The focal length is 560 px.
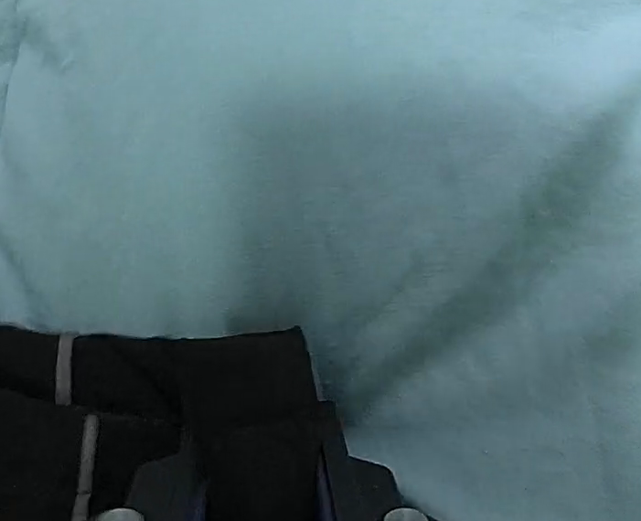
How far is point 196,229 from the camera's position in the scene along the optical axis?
0.151 m

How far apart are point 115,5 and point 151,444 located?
0.148 metres

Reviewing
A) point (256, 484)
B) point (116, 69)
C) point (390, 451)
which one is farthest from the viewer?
point (116, 69)

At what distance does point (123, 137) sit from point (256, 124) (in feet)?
0.135

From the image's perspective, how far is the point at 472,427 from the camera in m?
0.131

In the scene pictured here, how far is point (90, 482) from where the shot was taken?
4.18 inches

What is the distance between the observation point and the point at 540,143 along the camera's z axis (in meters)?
0.148

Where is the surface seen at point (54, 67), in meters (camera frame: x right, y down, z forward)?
(-0.090, -0.068, 0.171)

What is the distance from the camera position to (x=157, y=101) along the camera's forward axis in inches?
6.39

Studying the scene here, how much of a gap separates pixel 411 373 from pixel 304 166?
0.062 m

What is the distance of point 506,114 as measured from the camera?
151mm

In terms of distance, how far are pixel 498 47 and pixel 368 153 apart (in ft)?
0.181

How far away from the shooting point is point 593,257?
0.138 meters

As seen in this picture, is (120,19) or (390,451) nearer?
(390,451)

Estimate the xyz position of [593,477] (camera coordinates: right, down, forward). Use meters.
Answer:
(0.071, 0.054, 0.124)

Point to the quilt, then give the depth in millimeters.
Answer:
[456, 31], 160 millimeters

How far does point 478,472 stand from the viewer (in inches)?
5.06

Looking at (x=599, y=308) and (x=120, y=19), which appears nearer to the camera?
(x=599, y=308)
